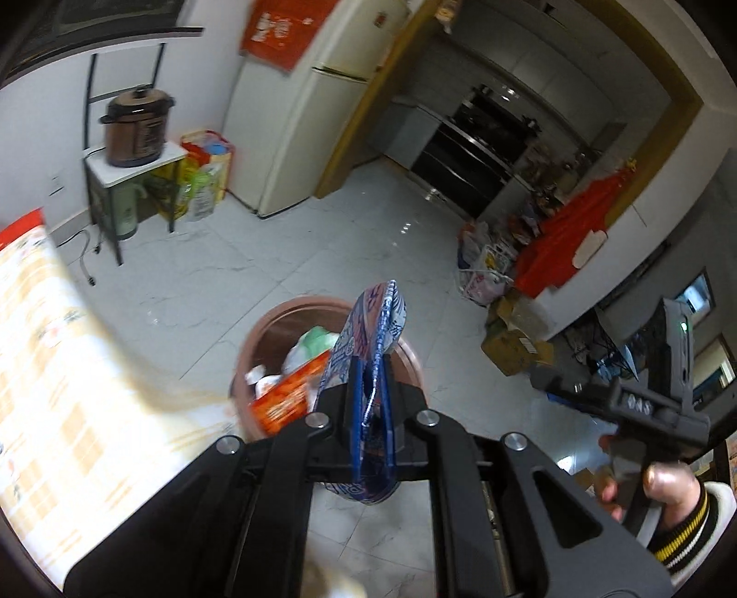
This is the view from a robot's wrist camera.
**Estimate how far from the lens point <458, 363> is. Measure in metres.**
Roughly 1.507 metres

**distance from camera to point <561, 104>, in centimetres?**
Roughly 192.6 centimetres

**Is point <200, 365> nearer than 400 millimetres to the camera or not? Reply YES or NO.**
NO

